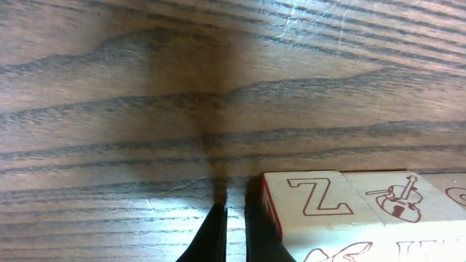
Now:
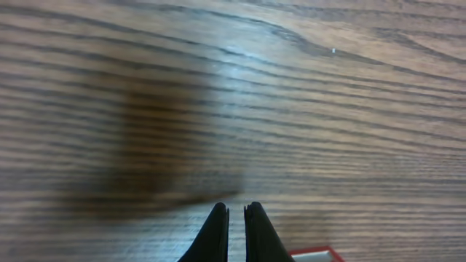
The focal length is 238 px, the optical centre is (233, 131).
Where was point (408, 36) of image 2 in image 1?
out of view
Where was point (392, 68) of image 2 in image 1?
out of view
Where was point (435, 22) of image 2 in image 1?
out of view
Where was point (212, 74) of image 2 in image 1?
out of view
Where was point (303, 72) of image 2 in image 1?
out of view
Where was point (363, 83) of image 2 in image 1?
out of view
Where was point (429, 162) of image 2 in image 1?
out of view
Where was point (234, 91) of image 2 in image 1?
out of view
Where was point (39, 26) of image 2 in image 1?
out of view
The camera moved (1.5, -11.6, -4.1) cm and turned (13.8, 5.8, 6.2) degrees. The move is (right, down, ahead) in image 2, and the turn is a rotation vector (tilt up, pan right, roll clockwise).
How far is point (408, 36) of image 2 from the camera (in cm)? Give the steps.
Same point in image 1: out of view, so can't triangulate
Estimated depth ≈ 11.5 cm
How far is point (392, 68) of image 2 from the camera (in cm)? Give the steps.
Same point in image 1: out of view, so can't triangulate
Estimated depth ≈ 11.6 cm
